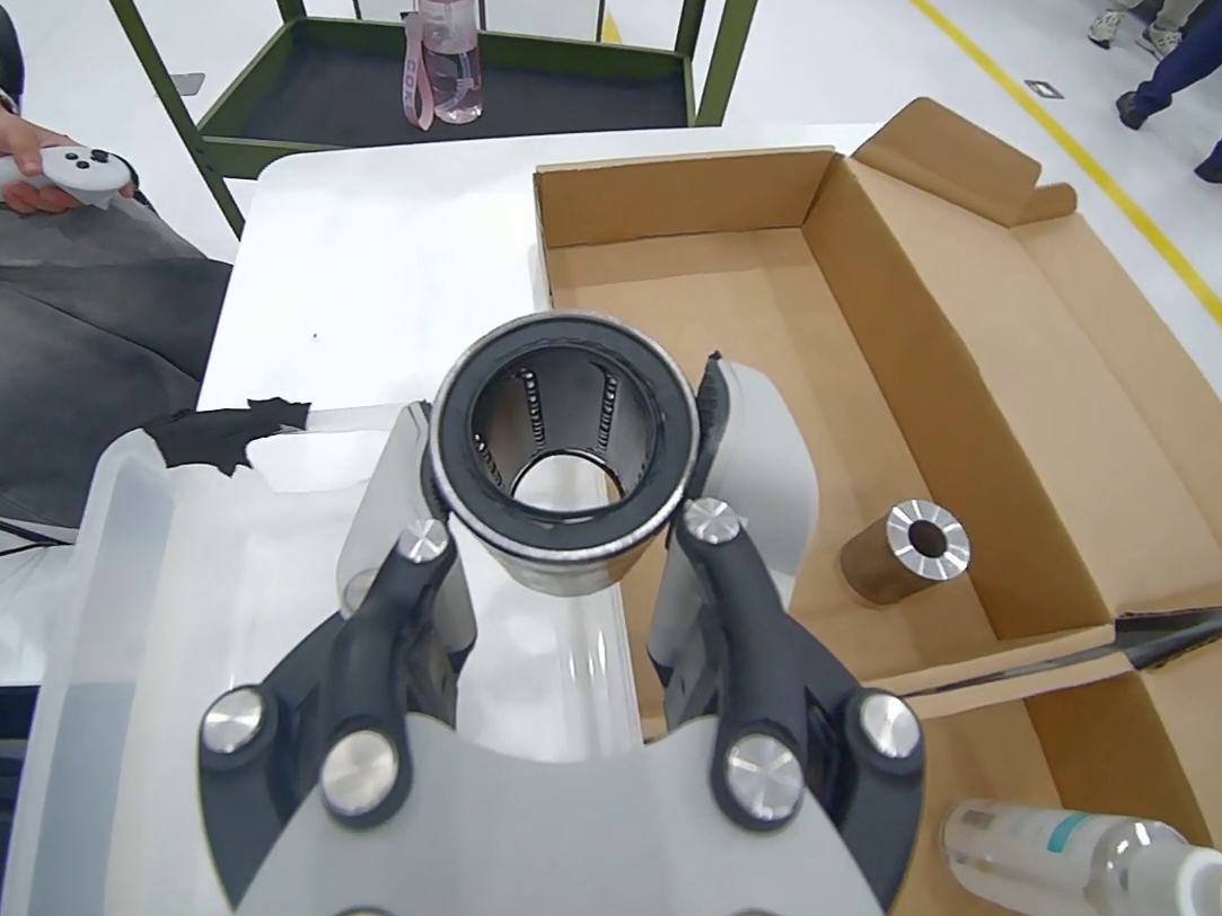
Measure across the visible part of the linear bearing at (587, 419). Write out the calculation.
Physical size: about 5.2 cm
Edges: (475, 532), (659, 348)
Apparent size = sqrt((659 - 475)^2 + (532 - 348)^2) = 260 px
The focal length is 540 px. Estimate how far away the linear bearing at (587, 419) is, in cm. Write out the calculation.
Distance = focal length * physical size / apparent size = 540 * 5.2 / 260 = 10.8 cm
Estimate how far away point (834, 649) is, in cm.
26.3
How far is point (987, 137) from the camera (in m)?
0.368
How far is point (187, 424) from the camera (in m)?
0.210
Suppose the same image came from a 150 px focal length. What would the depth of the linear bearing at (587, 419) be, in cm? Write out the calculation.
Distance = focal length * physical size / apparent size = 150 * 5.2 / 260 = 3.0 cm
